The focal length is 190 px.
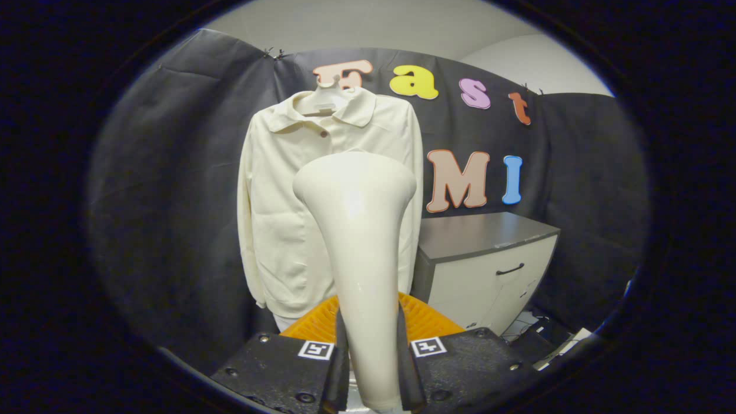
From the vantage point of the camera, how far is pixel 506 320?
492mm

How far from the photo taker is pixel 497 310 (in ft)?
1.488

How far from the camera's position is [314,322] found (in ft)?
0.293

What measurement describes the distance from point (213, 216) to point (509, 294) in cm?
100.5

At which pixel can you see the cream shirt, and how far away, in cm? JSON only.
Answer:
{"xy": [274, 217], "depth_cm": 37.8}

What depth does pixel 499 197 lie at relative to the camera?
85.5 cm

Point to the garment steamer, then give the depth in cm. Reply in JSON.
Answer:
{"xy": [357, 229], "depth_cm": 11.5}

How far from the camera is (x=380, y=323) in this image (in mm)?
94

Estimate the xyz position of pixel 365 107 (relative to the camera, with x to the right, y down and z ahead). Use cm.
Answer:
(-0.6, -25.3, 37.3)

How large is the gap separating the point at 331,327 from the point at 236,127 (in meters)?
0.763

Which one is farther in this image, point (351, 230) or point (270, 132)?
point (270, 132)

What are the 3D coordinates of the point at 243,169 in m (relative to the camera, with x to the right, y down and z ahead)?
(-0.305, -0.107, 0.391)

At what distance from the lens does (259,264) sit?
379 mm

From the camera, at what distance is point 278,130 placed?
35.7 centimetres

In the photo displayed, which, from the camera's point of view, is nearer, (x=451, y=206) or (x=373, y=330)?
(x=373, y=330)

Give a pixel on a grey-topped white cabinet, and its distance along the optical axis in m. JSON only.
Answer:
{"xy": [486, 258], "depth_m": 0.387}

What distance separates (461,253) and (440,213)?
49.8cm

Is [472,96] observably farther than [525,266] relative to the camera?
Yes

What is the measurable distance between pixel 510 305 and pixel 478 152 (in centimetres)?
78.7

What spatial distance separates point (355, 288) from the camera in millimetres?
105

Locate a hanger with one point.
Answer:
[327,96]
